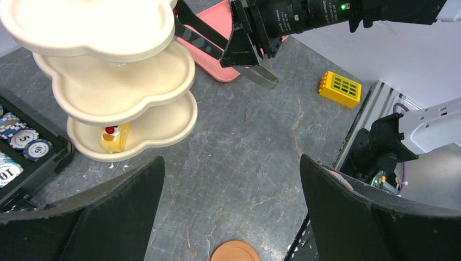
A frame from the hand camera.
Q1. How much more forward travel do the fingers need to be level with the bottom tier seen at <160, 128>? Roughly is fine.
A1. 9 inches.

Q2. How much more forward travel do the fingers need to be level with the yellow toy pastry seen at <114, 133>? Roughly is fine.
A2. 7 inches.

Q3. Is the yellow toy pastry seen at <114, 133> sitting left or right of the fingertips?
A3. Left.

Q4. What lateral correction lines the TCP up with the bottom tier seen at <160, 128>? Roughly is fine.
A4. 6 inches to the left.

